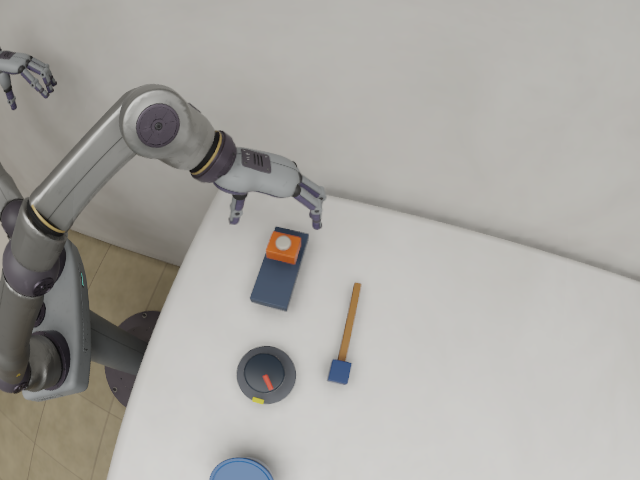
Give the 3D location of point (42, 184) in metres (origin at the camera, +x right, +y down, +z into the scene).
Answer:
(-0.335, -0.067, 0.272)

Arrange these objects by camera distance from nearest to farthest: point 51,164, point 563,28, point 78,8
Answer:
point 563,28
point 78,8
point 51,164

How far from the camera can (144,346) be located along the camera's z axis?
1.16 metres

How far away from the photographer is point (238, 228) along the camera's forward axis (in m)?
0.66

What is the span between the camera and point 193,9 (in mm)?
439

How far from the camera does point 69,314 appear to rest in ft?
2.13

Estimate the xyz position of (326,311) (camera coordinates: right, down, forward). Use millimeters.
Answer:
(12, 133, 576)

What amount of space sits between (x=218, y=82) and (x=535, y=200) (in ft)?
2.53

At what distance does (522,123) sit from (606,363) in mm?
631

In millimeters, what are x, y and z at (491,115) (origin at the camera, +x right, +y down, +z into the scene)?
(321, -233, 499)

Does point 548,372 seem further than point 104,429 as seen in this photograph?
No

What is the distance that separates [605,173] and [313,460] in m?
0.83

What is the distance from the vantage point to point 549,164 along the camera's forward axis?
1.764 feet

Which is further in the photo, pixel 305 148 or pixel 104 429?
pixel 104 429

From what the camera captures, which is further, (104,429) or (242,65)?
(104,429)

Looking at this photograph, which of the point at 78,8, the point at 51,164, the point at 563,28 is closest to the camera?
the point at 563,28

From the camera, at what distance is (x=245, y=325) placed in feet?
1.81

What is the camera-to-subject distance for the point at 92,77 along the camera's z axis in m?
0.60

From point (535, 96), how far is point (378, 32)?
0.30 metres

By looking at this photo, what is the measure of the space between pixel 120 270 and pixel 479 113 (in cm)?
186.1

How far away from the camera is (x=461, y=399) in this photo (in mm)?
495

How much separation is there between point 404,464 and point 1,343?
2.403 ft

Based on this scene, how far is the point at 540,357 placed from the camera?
1.752ft
